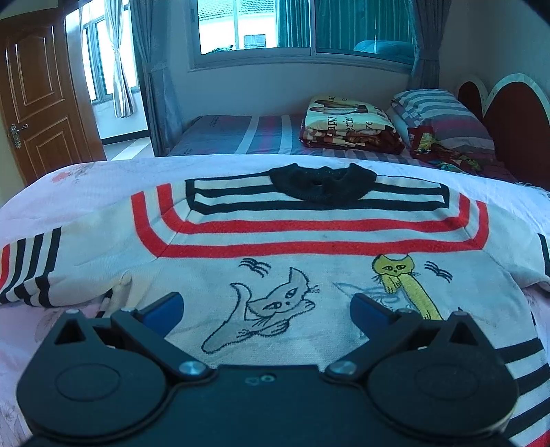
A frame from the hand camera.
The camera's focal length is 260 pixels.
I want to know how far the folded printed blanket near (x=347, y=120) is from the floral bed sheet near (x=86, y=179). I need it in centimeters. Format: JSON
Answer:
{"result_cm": 110.9}
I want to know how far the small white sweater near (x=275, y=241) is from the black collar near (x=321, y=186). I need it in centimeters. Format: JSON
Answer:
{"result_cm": 12.7}
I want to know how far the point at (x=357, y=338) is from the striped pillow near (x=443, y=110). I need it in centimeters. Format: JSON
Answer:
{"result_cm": 145.6}
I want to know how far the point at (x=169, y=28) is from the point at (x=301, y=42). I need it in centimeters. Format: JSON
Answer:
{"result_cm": 96.9}
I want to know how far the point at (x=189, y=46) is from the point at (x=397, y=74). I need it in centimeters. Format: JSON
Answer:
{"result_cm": 151.3}
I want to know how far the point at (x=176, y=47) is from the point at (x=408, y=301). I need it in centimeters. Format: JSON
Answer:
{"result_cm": 197.5}
